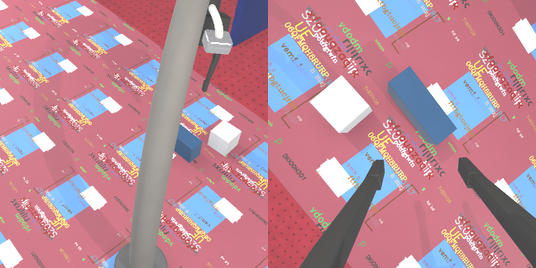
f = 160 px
- What's the depth to the block at [420, 107]?
- 19.2 cm
- Not the pixel distance, the real one: how far is the block at [420, 107] from the spot at pixel [397, 186]?
- 12.1 cm
- The spot at pixel [302, 91] is how far from the camera?
- 22.0 cm
- How far away does the spot at pixel [475, 236] sit from the point where this was shot?
- 25.1 cm
- What depth does the camera see the spot at pixel [515, 109] at?
- 25.5 cm
- What's the distance from my viewpoint to the spot at pixel [348, 19]?
- 22.5 cm
- Estimate the distance from the camera to the spot at pixel [304, 156].
- 22.2 cm
- Can you tell how far the spot at pixel [275, 52] is from the camera?
- 21.6 cm
